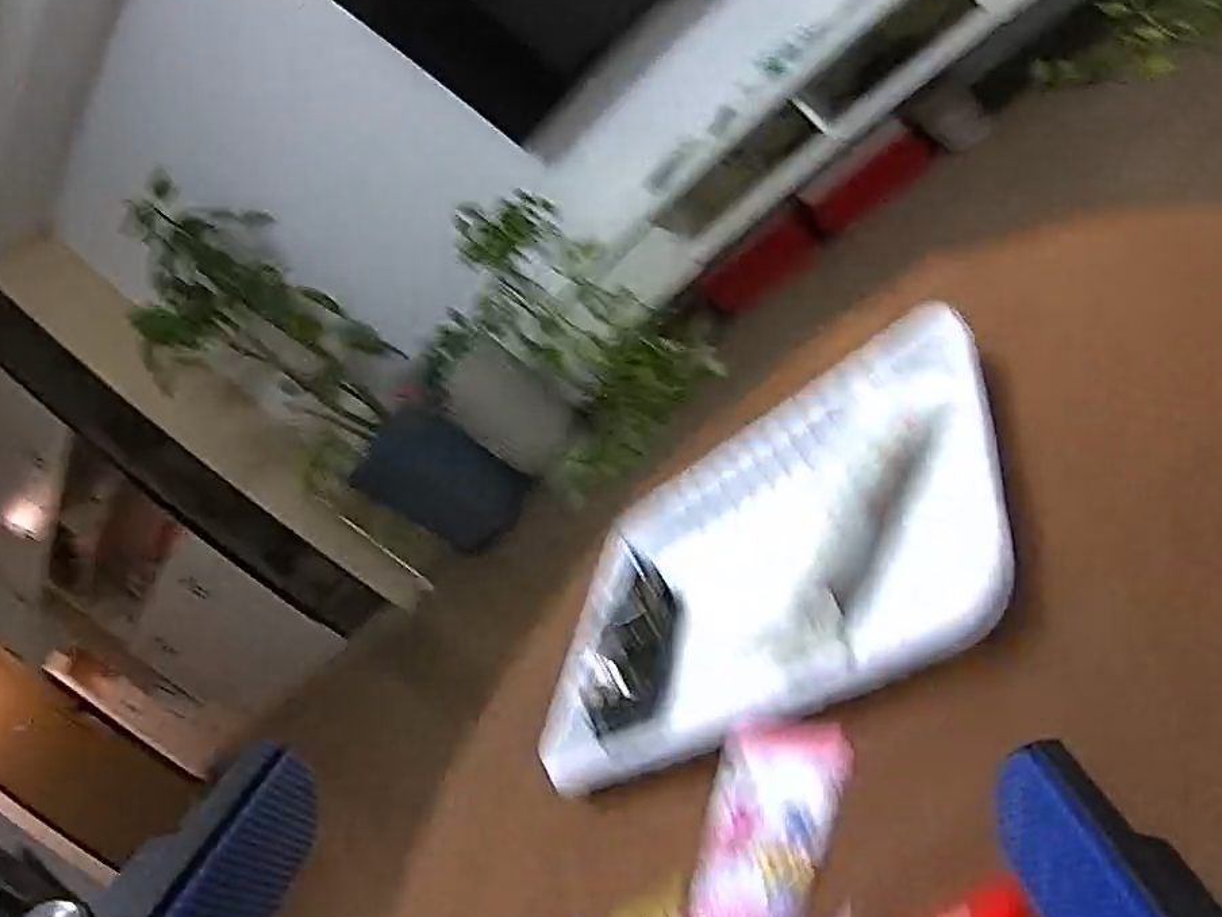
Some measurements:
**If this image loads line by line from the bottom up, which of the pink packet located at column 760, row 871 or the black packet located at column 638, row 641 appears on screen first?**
the pink packet

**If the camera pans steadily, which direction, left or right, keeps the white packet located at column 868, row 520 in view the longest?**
right

